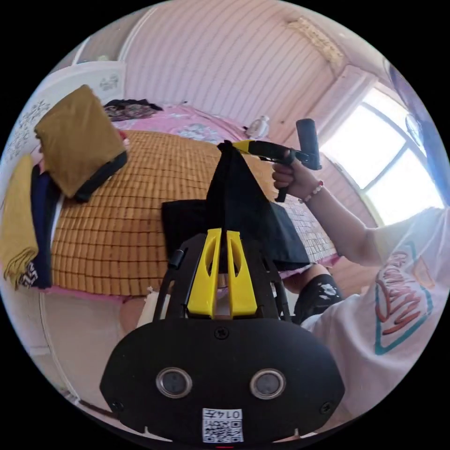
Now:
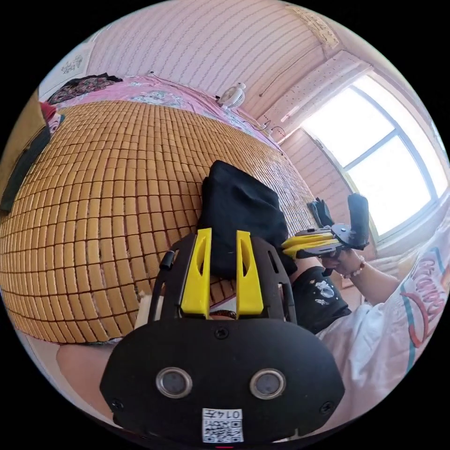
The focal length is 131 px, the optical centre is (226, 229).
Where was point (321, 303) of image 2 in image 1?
[324, 298]
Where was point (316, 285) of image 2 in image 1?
[322, 286]
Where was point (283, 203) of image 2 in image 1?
[301, 225]
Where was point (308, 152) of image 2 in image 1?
[328, 176]
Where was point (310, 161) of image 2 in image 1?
[330, 185]
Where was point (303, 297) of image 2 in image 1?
[311, 294]
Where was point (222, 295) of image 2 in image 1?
hidden
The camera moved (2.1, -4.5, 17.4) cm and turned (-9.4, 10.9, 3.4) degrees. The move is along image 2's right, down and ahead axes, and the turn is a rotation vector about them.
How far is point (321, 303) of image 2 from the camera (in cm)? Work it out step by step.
In image 1: (324, 298)
Lens distortion: too large to triangulate
Depth by eye ≈ 27.1 cm
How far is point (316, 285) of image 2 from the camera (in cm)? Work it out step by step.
In image 1: (322, 286)
Lens distortion: too large to triangulate
Depth by eye ≈ 33.3 cm
